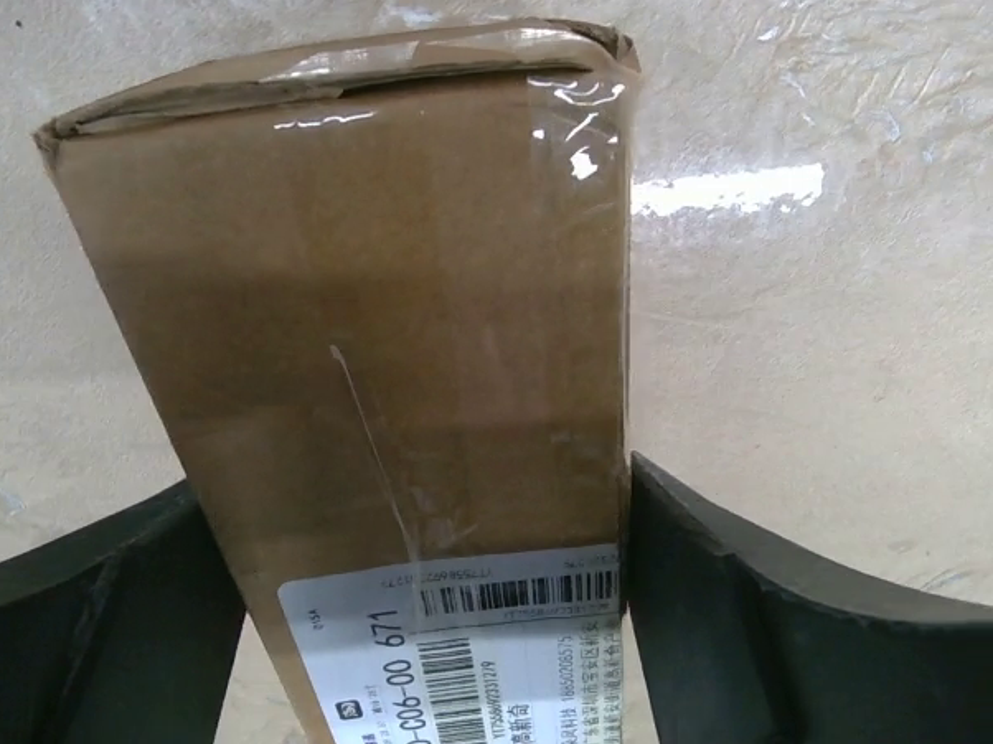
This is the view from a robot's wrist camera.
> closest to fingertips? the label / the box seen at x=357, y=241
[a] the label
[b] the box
a
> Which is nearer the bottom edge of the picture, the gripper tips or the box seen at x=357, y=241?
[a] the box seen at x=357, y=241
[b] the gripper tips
b
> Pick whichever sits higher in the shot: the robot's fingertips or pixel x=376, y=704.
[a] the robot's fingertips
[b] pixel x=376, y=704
a
